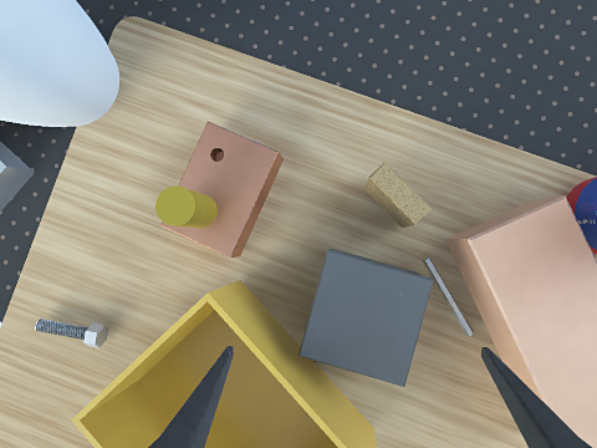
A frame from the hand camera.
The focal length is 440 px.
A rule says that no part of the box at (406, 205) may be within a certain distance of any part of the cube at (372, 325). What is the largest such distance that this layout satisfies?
24 mm

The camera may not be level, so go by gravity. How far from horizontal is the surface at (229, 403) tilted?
0 deg

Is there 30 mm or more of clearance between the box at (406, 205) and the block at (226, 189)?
yep

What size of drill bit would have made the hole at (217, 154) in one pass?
8 mm

